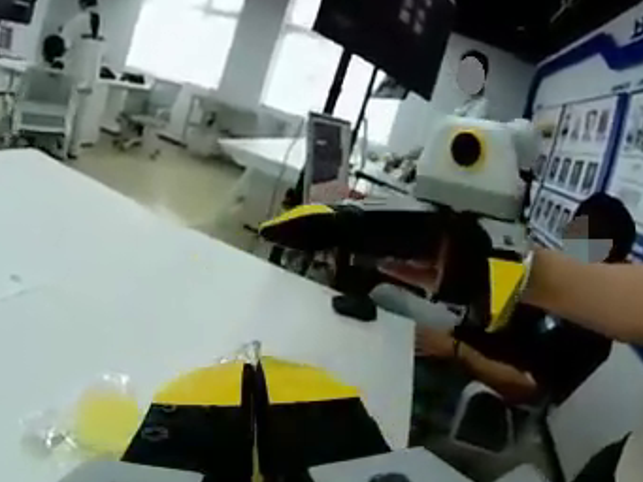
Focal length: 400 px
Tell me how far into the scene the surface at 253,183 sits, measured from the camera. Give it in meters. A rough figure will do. Roughly 2.77 meters from the viewpoint.
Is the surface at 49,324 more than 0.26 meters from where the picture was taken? yes
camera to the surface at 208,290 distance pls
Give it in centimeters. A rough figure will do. Looks like 68 centimeters.
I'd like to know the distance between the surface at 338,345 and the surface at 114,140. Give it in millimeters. Around 4698 millimeters.
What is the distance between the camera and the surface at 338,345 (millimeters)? Roughly 675 millimeters.
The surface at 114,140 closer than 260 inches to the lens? yes
